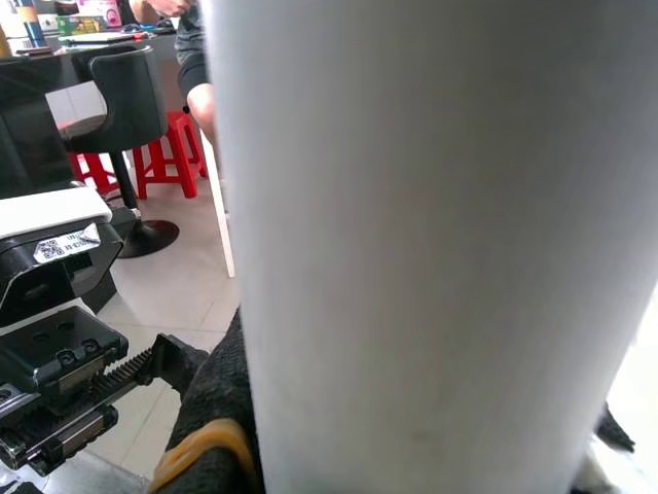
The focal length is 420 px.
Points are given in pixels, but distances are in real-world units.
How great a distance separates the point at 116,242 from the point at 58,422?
7.5 cm

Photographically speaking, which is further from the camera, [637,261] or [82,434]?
[82,434]

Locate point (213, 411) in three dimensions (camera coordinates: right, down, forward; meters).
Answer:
(-0.019, 0.026, 0.066)

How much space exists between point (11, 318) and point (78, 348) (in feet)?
0.08

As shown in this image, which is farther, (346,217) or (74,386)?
(74,386)

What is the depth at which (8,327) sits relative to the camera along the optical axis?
0.541 feet

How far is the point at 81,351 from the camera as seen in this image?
165mm

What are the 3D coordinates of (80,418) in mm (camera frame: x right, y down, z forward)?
(-106, 73, 174)

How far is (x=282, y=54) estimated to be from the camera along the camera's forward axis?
45 mm

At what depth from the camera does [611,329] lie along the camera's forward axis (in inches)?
2.07

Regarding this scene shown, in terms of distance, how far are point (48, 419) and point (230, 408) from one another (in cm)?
14.2

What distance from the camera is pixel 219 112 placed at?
55mm

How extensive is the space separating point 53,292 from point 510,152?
0.18 meters

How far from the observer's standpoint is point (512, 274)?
47 millimetres

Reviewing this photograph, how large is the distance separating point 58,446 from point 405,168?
180 millimetres

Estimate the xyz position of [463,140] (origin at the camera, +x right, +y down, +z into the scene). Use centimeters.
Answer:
(1.3, -1.0, 4.2)

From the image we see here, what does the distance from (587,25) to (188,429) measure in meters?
0.07

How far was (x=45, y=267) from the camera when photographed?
14.7 cm

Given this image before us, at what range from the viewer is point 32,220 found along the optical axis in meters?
0.14

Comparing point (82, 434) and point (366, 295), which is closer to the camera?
point (366, 295)

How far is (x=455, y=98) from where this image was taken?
4.1 centimetres
